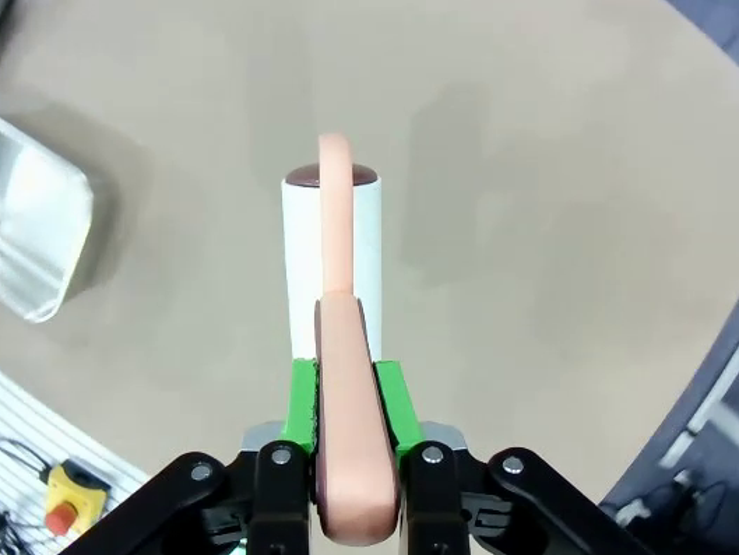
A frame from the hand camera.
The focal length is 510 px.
**Question:** how far is point (14, 218) from point (213, 519) in real life
Use centimeters. Tell me briefly.
**Answer:** roughly 41 cm

**Question:** dist point (132, 285) to point (718, 467) (centimeters)? Tell me briefly.
**Answer:** roughly 180 cm

**Question:** Can you tell how far point (187, 352) is from the camera (centimeters)? Tell me briefly.
**Answer:** About 40 cm.

